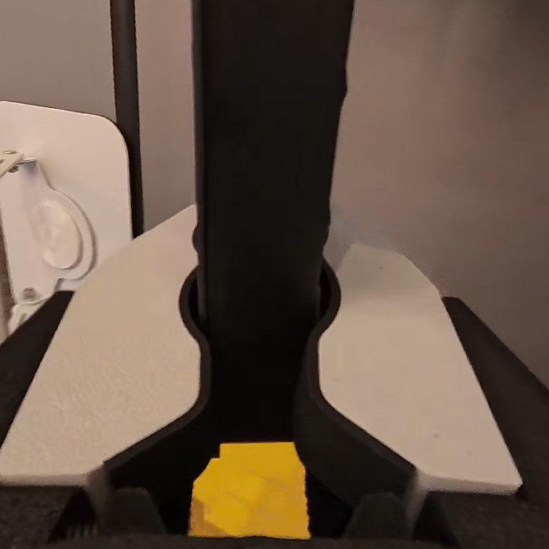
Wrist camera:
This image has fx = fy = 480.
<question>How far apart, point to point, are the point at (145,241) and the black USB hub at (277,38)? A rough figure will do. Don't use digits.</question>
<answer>fifty-nine millimetres</answer>
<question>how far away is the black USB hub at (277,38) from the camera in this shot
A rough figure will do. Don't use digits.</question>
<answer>sixty-one millimetres</answer>
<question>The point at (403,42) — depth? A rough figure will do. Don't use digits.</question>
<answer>two hundred fifty-eight millimetres</answer>
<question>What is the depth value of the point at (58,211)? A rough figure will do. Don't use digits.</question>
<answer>four hundred sixteen millimetres</answer>
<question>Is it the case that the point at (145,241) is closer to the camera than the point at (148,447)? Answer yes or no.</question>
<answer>no</answer>
